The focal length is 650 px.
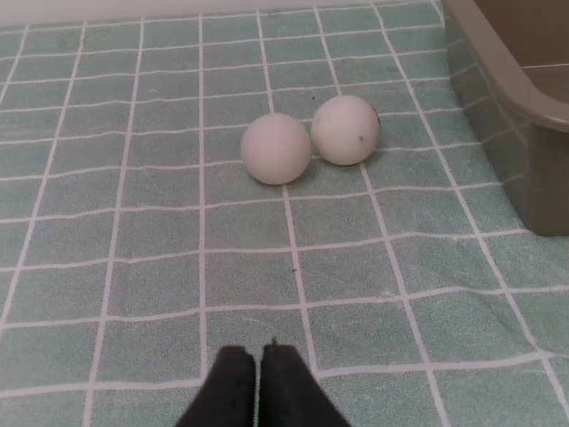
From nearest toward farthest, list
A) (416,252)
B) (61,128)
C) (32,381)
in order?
(32,381) < (416,252) < (61,128)

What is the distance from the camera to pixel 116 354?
287mm

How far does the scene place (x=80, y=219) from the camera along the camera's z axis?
0.36 m

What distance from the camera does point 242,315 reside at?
12.00 inches

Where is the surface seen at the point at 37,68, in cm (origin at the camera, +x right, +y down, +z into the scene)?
(-18.8, -11.0, 49.2)

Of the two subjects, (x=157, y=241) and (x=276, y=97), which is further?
(x=276, y=97)

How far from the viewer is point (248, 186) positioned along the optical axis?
1.250 feet

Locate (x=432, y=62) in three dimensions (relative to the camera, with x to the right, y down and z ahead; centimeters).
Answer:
(10.9, -11.1, 49.7)

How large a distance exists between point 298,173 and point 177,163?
0.08 metres

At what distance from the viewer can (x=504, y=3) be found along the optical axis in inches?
17.85

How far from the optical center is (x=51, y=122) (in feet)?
1.42

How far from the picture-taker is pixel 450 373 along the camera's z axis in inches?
11.12

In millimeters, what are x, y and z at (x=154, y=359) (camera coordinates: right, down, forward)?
(-57, 65, 285)

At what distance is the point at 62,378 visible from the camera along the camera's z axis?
0.907 feet

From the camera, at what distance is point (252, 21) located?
0.56 m

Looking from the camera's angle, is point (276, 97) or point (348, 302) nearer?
point (348, 302)

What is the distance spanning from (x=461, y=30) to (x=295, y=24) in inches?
9.24

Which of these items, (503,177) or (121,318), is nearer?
(121,318)

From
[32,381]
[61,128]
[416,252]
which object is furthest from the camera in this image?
[61,128]

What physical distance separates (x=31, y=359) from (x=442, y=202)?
8.99 inches

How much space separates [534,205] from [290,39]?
0.26m

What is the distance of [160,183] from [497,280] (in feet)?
0.63

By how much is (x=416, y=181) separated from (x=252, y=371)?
297 millimetres
